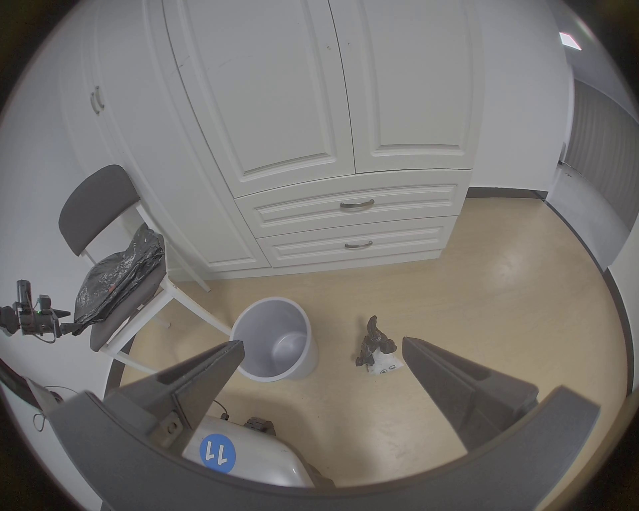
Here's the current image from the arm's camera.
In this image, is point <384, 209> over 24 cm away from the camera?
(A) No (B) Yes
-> B
